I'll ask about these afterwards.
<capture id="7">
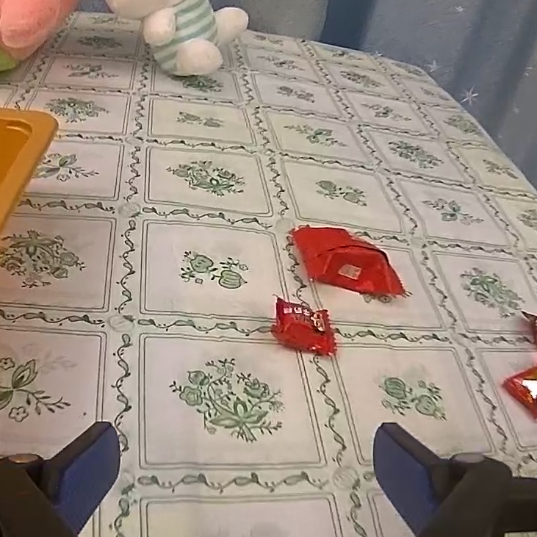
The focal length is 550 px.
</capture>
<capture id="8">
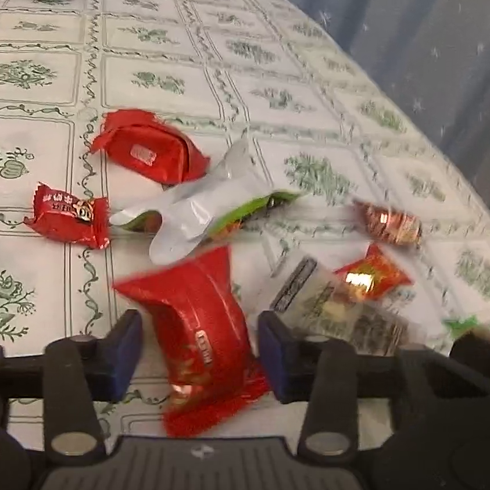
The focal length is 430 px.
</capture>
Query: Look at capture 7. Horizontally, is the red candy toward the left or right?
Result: right
